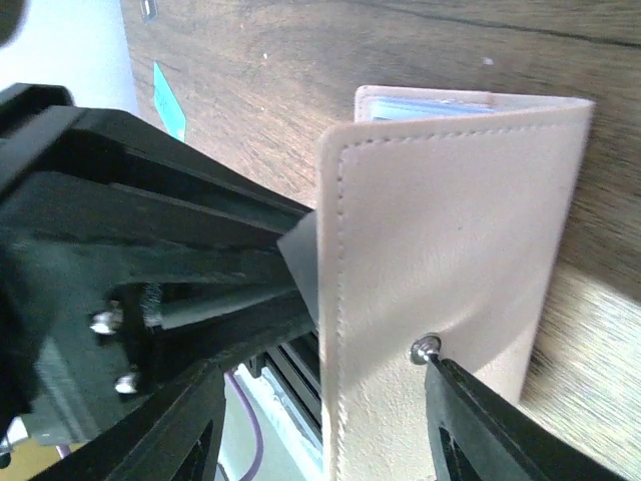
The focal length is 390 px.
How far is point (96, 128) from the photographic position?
0.285 ft

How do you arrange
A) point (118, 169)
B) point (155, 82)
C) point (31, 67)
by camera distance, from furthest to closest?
point (31, 67)
point (155, 82)
point (118, 169)

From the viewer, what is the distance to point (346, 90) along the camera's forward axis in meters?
0.17

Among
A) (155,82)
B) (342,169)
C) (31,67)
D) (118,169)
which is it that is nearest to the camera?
(342,169)

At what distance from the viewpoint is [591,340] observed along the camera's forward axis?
0.11 meters

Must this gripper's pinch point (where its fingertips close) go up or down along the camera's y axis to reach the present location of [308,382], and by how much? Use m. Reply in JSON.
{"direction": "down", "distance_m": 0.070}

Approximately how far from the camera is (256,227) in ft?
0.28

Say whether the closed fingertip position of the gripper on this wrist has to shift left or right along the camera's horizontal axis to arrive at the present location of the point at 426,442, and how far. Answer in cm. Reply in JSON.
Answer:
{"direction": "right", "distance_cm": 2.8}

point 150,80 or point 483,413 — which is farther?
point 150,80

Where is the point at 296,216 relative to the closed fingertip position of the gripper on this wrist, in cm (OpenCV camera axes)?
(-0.7, -4.0, 0.5)

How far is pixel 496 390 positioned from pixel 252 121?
201 mm

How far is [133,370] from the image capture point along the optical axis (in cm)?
8.7

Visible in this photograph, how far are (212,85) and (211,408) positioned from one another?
25.3 cm

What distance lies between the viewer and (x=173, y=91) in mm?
368

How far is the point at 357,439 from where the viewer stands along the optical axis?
92 millimetres

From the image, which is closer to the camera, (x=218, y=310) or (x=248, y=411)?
(x=218, y=310)

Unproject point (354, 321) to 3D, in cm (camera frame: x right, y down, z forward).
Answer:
(0.7, 1.6, 7.8)

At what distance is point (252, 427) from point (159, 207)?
1.308 ft

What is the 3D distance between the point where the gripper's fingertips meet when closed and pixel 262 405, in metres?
0.32

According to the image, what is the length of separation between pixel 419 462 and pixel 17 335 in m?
0.10

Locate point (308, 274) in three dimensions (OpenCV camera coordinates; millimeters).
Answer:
(-2, 7, 86)

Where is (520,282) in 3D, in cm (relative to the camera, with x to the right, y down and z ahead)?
(5.4, 1.1, 10.4)

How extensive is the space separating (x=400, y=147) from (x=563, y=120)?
48mm

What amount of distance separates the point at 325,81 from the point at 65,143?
122mm

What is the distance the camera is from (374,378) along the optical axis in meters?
0.09

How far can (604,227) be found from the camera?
0.10m

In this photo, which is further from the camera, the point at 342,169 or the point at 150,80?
the point at 150,80
